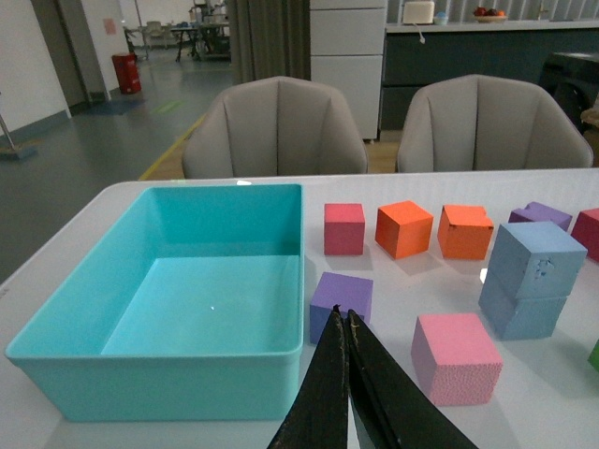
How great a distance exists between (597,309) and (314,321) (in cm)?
36.0

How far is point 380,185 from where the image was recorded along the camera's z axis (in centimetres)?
79.3

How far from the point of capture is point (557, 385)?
1.223 ft

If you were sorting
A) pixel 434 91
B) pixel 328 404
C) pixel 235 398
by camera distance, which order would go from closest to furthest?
pixel 328 404 → pixel 235 398 → pixel 434 91

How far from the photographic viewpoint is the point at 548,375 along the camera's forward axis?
0.384 meters

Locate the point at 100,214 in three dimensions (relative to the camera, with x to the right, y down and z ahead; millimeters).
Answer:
(-380, -30, 711)

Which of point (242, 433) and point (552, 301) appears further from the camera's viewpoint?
point (552, 301)

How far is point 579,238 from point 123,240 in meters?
0.657

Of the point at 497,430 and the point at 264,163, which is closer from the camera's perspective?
the point at 497,430

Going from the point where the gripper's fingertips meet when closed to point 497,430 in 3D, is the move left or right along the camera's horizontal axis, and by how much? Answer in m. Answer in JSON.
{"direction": "right", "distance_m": 0.171}

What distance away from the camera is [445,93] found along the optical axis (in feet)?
3.227

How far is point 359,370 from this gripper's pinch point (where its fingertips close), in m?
0.026

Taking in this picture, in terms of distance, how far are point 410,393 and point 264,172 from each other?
100.8 cm

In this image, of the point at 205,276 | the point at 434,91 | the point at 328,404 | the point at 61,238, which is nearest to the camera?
the point at 328,404

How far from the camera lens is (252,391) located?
12.39 inches

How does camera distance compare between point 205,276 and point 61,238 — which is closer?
point 205,276

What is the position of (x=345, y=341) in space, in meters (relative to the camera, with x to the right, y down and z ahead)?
(0.010, 0.025, 0.084)

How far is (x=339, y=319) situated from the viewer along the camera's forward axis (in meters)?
0.093

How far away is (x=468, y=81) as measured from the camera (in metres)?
1.002

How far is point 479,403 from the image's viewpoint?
0.358 m

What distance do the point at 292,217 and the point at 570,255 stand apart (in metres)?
0.354

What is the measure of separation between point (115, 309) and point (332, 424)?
46.0 centimetres

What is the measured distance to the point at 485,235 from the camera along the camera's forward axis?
1.724 ft

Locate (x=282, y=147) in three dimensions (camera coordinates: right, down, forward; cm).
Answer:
(-4.8, -22.9, 103.1)

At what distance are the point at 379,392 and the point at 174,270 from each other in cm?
52.4

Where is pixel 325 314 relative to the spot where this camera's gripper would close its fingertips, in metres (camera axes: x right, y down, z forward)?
(0.018, 0.067, 0.289)

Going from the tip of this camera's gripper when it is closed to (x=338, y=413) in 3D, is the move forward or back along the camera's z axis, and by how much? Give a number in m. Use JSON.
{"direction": "back", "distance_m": 0.037}
